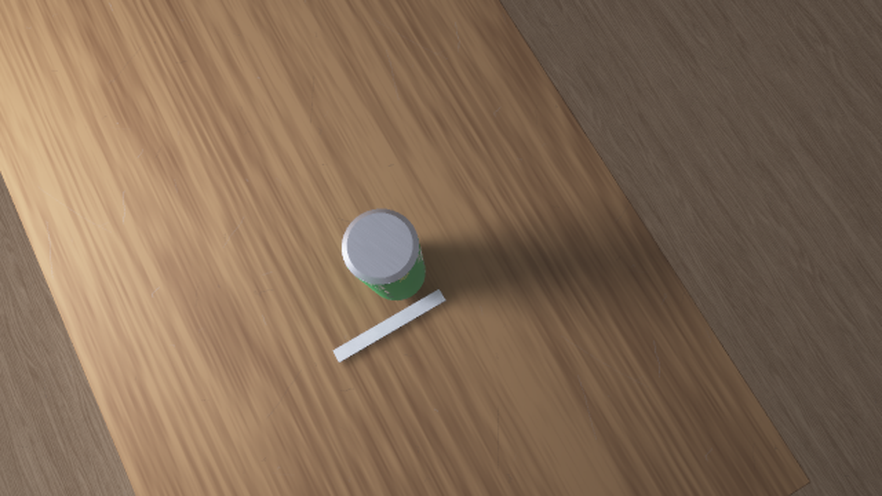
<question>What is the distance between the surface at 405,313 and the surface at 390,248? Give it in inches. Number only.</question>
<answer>5.2</answer>
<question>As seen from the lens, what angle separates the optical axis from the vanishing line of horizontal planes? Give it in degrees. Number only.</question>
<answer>79</answer>
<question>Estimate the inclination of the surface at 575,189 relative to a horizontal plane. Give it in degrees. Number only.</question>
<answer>0</answer>
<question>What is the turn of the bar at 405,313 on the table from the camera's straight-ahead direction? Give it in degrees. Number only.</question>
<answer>62</answer>
